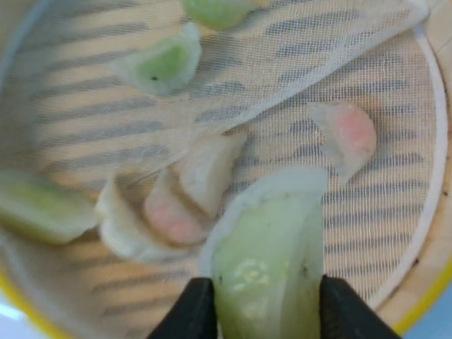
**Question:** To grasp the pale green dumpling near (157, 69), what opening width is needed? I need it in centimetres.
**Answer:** 2.4 centimetres.

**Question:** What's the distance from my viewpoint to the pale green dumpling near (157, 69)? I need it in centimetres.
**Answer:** 24.9 centimetres.

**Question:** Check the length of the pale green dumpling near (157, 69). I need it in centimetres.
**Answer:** 4.2 centimetres.

